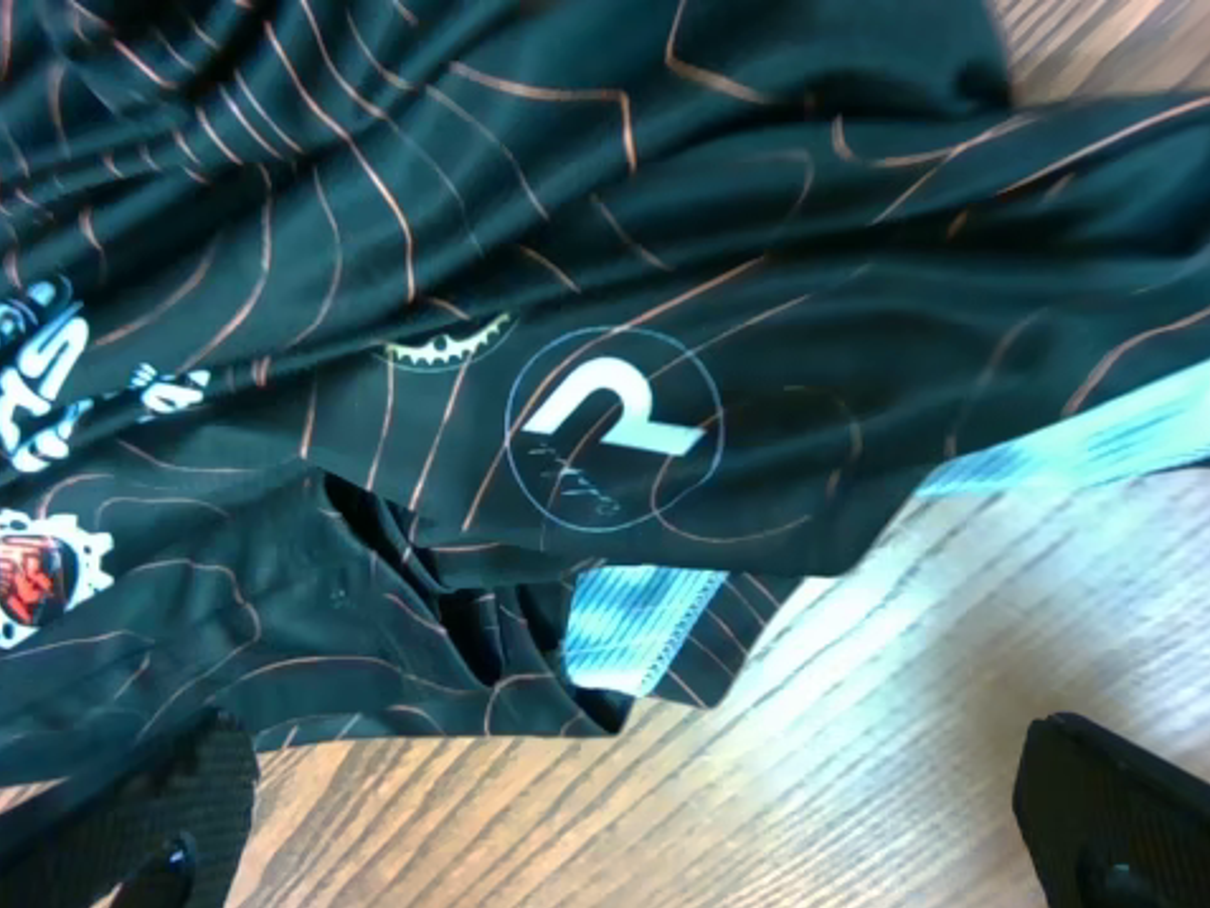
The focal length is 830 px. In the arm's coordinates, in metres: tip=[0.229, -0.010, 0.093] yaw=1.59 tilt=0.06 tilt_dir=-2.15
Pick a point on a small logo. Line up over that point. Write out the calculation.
Small logo: at (617, 445)
Going straight down, the gripper lands at: (656, 467)
Error right in the image ~ -0.008 m
Error up in the image ~ 0.004 m
Image right, in the arm's axes = (cos(yaw), sin(yaw)) = (cos(1.59), sin(1.59)) = (-0.019, 1.000)
Image up, in the arm's axes = (-sin(yaw), cos(yaw)) = (-1.000, -0.019)
Move = error right * image right + error up * image up = -0.008 * (-0.019, 1.000) + 0.004 * (-1.000, -0.019) = (-0.004, -0.008) m
Target = tip + move = (0.229, -0.010) + (-0.004, -0.008) = (0.225, -0.018) m
Length of the move = sqrt((-0.004)**2 + (-0.008)**2) = 0.009 m
Lined up to begin with (within 0.02 m)? 0.009 < 0.02, so yes
